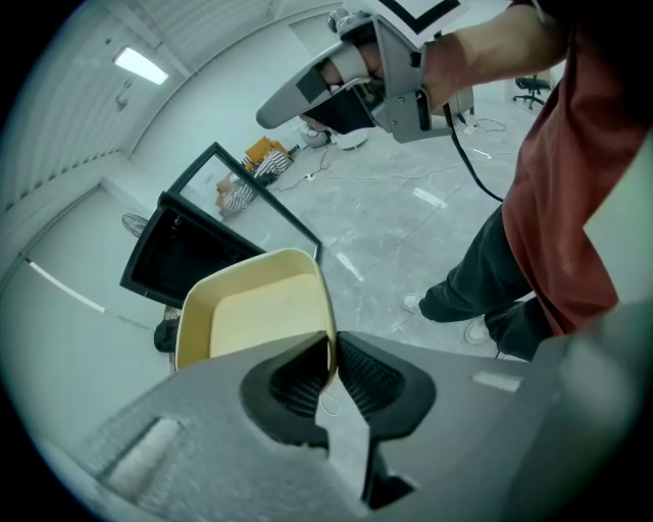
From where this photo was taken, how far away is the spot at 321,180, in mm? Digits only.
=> 1815
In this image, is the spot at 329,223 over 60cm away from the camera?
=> Yep
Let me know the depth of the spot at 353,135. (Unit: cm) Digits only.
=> 173.6
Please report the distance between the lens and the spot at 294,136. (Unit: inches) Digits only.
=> 102.6
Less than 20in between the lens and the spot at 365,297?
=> Nope
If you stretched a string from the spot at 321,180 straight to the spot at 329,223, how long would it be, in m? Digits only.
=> 0.779
